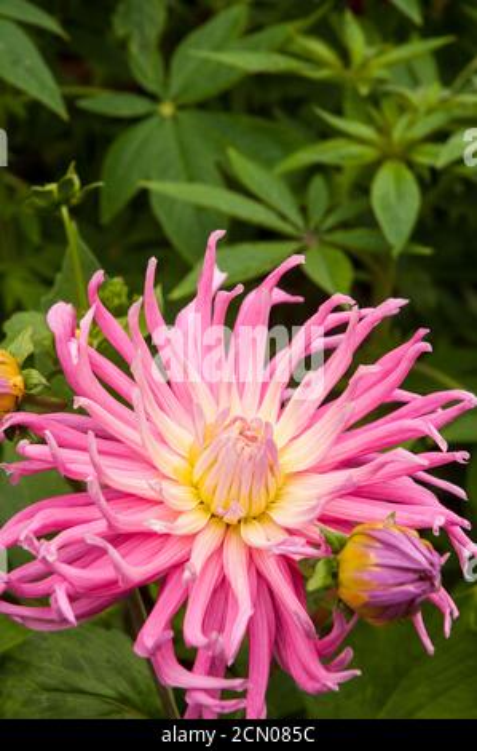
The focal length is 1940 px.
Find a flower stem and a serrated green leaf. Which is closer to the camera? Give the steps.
Flower stem: pixel (136, 627), depth ≈ 59.8 cm
Serrated green leaf: pixel (222, 203), depth ≈ 77.2 cm
Depths: 59.8 < 77.2
Closer: flower stem
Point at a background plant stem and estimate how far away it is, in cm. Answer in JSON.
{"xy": [75, 256], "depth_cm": 64.8}
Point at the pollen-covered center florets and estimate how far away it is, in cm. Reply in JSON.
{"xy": [236, 468], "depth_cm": 56.5}
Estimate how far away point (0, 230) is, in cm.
88.1
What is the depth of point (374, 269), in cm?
82.2
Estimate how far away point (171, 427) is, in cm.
58.1
